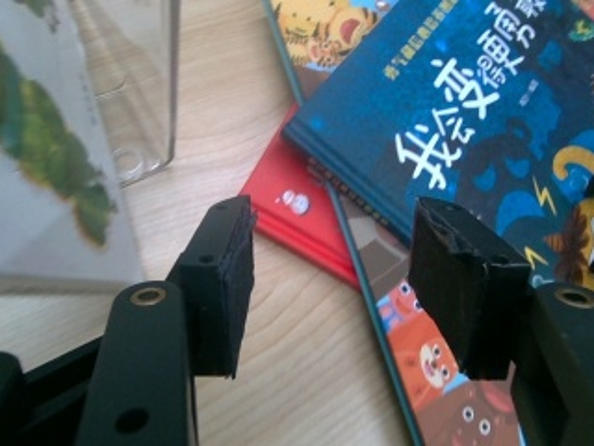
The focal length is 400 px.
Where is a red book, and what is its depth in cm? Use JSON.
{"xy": [309, 218], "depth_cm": 19.3}
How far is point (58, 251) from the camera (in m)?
0.109
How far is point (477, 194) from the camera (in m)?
0.201
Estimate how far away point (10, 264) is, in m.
0.088
